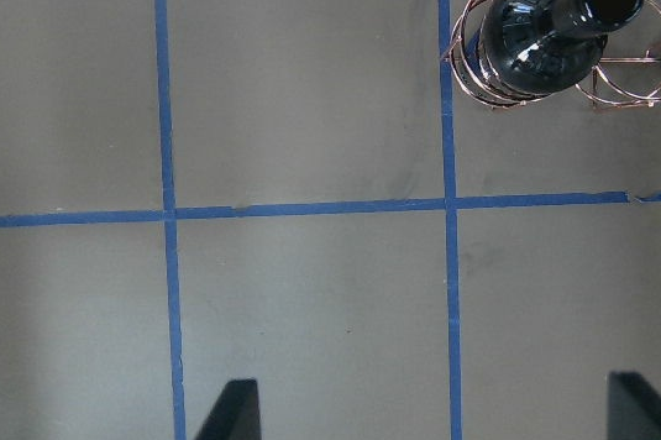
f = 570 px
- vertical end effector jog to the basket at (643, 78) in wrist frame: 11.2 cm up
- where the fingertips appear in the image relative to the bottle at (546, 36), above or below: below
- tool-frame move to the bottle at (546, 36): 7.2 cm right, 11.9 cm up, 15.4 cm forward
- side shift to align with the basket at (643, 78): 20.7 cm right
